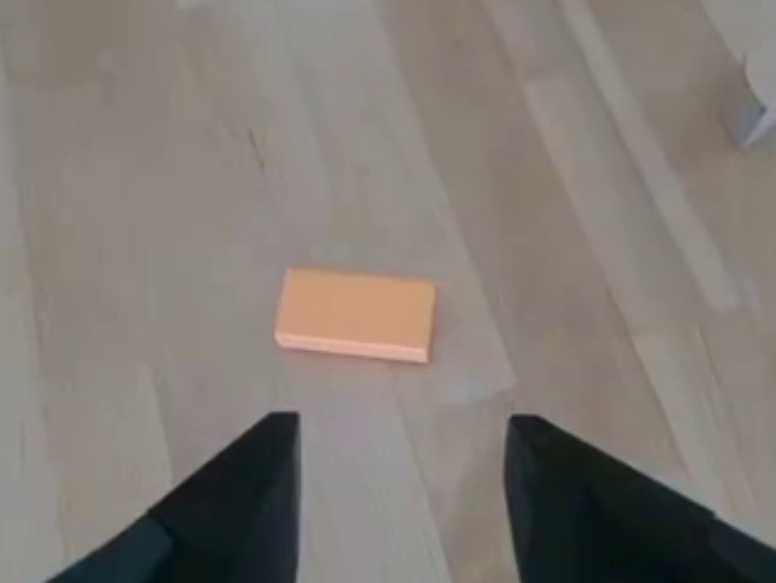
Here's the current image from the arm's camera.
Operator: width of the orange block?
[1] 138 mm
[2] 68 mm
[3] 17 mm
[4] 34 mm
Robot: [4]
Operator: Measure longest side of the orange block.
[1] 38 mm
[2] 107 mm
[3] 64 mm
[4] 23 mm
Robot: [3]
